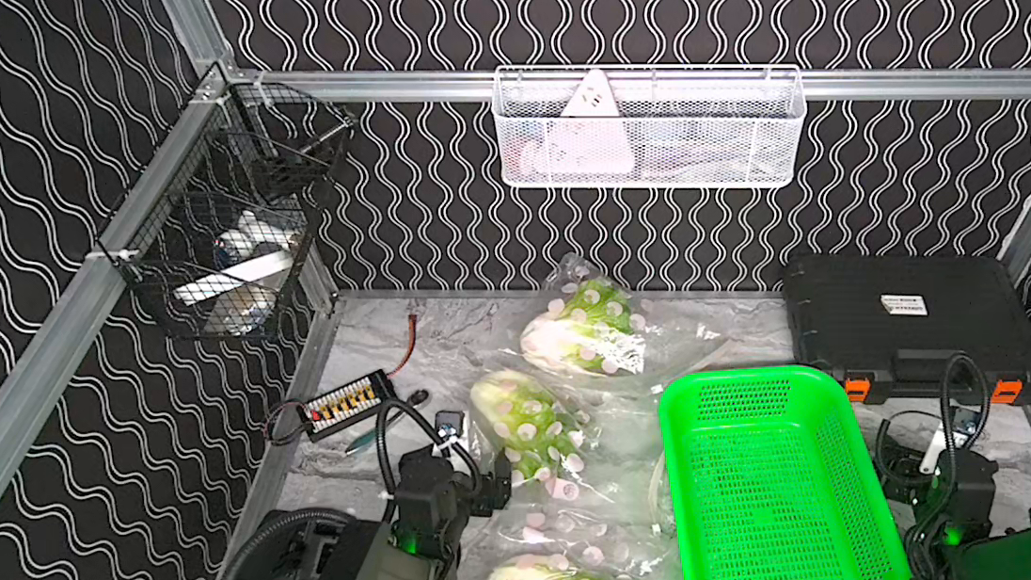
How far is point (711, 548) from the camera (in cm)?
93.0
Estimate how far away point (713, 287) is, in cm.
126.7
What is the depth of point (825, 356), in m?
1.04
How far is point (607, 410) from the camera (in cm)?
107.2
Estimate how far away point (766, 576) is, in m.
0.91
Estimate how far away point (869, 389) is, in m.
1.04
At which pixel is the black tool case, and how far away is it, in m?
(894, 328), 1.101 m
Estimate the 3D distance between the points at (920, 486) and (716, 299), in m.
0.51
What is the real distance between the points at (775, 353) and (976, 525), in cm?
46.3
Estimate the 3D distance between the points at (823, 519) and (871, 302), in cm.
36.9
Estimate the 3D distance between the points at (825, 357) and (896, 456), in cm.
20.8
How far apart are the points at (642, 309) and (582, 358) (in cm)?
12.1
